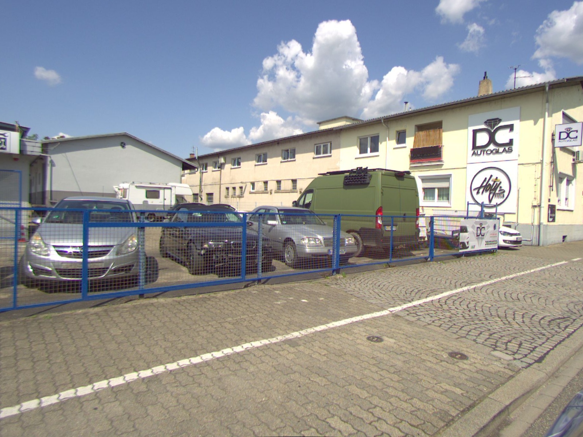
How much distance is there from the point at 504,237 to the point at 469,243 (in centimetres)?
411

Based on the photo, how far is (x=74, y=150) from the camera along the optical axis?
2946 centimetres

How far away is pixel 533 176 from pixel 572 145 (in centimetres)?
325

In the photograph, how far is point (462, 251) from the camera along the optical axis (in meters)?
11.3

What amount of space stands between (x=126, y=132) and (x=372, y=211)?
27.8 metres

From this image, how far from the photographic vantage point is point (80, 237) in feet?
15.3

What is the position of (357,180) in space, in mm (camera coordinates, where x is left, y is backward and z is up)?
(-1960, -10697, 1100)

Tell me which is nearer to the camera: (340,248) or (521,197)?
(340,248)

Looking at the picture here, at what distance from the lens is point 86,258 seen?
17.7 ft

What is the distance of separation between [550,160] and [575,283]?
11273mm

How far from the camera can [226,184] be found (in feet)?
130

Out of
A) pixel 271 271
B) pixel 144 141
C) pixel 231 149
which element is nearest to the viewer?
pixel 271 271

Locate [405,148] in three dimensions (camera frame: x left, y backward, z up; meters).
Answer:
(-7.09, -22.28, 4.20)

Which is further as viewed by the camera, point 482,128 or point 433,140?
point 433,140

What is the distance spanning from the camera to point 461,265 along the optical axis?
9.52m

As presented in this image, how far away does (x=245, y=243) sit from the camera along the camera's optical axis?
6118 mm

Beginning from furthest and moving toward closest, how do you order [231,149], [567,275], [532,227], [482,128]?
[231,149] > [482,128] > [532,227] > [567,275]

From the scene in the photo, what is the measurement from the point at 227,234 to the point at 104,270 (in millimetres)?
1989

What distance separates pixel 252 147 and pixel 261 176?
3.24m

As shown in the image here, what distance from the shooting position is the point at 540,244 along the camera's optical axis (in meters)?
16.7

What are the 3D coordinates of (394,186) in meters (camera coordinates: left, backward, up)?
(-3.01, -10.46, 0.90)

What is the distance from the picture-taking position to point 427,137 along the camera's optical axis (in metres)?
20.9

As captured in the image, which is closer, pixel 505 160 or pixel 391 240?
pixel 391 240
